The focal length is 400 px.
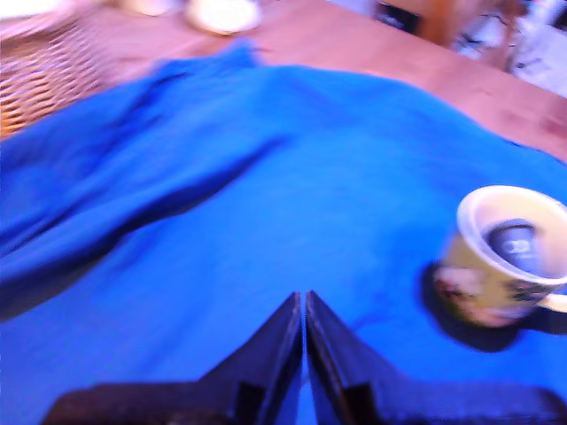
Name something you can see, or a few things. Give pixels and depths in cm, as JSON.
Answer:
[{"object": "cup", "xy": [509, 266], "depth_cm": 25.0}]

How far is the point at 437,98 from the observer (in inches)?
17.18

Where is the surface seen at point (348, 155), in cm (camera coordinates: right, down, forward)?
(6.4, -6.2, 41.2)

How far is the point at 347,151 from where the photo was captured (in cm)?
41.5

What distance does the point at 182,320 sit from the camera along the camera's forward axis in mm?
288

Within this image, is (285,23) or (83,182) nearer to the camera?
(83,182)

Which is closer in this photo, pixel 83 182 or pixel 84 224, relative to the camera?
pixel 84 224

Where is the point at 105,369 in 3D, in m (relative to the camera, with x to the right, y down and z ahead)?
(-0.118, 0.101, 0.263)

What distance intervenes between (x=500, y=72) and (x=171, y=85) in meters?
0.439

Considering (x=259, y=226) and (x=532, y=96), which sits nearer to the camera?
(x=259, y=226)

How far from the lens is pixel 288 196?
14.74 inches

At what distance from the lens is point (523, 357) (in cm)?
29.0

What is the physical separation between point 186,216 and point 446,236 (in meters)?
0.231

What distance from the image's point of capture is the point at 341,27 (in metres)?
0.605

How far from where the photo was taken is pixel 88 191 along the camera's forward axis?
31.5cm

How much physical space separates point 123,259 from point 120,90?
18.4cm

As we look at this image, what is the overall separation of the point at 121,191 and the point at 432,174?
289mm

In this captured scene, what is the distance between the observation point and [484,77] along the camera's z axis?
542 mm
